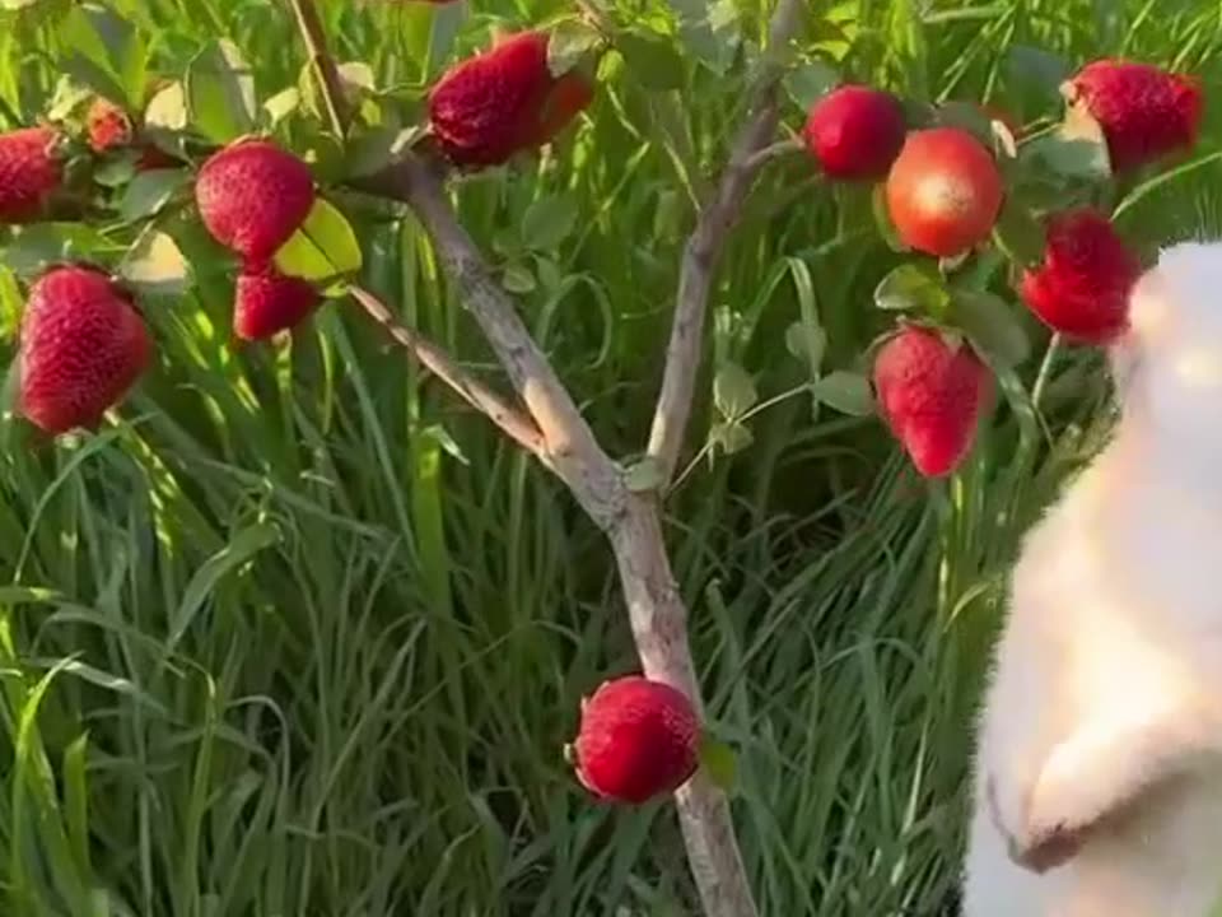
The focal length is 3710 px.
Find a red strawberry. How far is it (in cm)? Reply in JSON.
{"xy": [79, 348], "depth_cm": 79.0}
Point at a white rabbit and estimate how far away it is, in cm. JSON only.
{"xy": [1212, 597], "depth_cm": 82.3}
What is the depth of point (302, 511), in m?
1.05
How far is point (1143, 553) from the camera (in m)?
0.83
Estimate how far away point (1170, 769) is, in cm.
81.4
